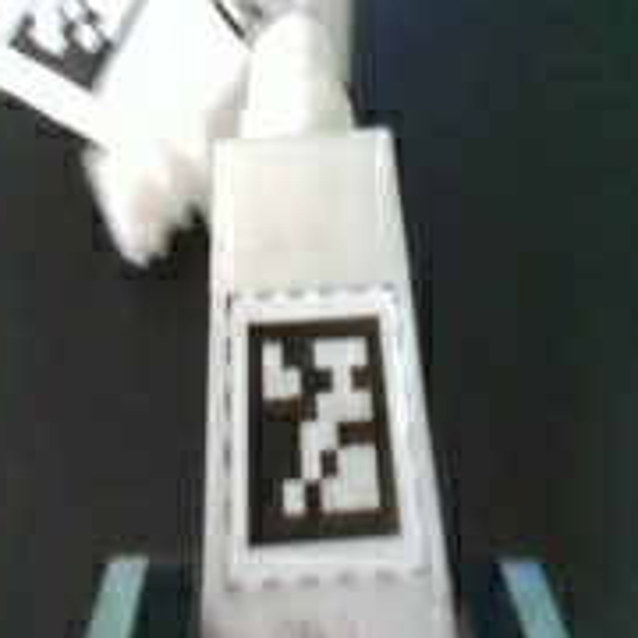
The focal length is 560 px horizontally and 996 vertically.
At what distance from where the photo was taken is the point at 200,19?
0.173 meters

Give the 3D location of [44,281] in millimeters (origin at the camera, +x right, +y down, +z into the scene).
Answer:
(-90, -7, 180)

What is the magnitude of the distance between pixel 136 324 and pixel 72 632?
0.178 ft

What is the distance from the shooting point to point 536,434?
6.30 inches

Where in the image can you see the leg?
(320, 412)

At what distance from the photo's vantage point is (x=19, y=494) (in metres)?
0.156

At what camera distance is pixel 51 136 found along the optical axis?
202mm

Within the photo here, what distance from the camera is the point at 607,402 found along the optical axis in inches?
6.41

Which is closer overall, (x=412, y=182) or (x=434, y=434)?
(x=434, y=434)

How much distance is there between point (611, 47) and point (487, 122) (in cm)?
5.4

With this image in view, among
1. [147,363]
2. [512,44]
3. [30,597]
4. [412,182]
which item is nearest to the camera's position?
[30,597]

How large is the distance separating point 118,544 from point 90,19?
5.17 inches

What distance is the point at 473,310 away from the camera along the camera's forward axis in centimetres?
17.4

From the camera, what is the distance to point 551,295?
17.5 centimetres

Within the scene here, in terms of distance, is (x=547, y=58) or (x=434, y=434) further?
(x=547, y=58)

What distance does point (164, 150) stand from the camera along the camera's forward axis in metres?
0.164

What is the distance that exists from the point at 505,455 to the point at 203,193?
99 mm

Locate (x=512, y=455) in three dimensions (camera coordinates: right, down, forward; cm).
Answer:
(5.3, 2.1, 15.8)
